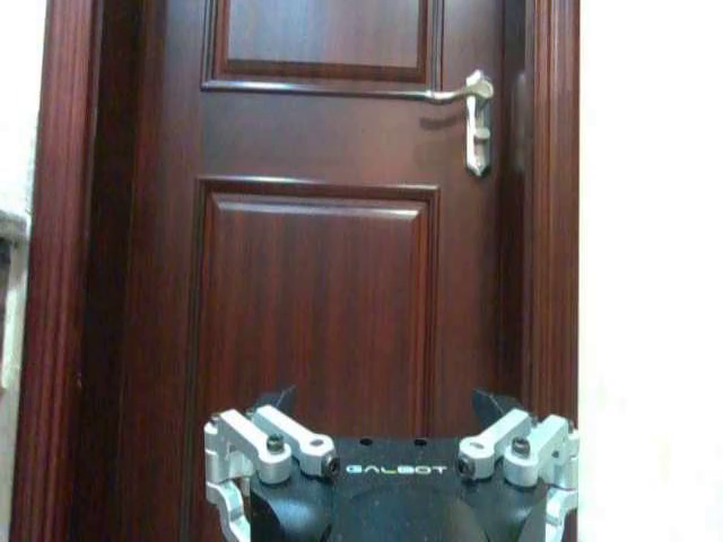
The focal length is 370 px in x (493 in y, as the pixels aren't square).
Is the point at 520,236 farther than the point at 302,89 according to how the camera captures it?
No

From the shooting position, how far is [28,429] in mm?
548

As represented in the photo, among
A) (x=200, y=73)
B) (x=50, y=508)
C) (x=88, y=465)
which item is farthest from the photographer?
(x=200, y=73)

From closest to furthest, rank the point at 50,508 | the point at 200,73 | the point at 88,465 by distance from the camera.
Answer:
the point at 50,508 < the point at 88,465 < the point at 200,73

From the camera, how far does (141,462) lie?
0.657 m

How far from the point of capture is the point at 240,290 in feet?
2.218

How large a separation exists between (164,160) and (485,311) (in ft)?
2.061

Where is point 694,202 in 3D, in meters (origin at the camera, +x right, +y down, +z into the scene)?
(0.512, -0.084, 0.578)

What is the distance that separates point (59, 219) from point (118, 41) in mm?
253

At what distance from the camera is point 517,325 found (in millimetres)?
590

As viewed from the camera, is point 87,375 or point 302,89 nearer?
point 87,375

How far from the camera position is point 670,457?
55.1cm

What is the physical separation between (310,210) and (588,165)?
46.9 centimetres

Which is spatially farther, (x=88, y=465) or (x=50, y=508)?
(x=88, y=465)

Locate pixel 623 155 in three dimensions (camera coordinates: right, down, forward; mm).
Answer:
(406, -142, 584)

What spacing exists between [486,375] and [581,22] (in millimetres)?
469

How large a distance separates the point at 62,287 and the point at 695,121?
1.009 meters

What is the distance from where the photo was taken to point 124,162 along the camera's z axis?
65.4 centimetres

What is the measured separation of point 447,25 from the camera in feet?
2.301

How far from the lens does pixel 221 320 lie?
2.209 ft

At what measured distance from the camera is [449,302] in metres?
0.670

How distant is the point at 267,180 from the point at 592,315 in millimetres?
576

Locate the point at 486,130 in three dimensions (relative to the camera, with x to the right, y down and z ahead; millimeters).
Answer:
(216, -197, 672)
